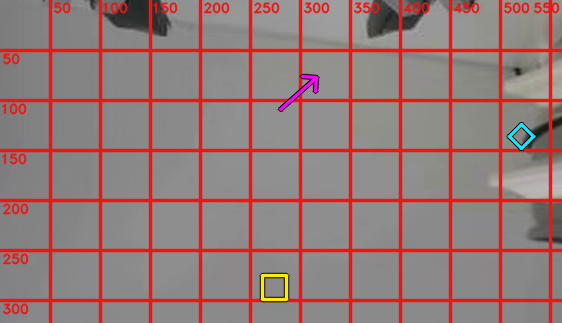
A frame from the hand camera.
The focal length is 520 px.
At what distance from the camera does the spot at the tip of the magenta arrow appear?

59.9 centimeters from the camera.

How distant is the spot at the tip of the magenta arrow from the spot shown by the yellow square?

It's about 23.9 centimeters.

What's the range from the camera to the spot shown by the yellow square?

Its depth is about 55.7 centimeters.

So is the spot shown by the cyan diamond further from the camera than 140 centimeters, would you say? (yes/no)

no

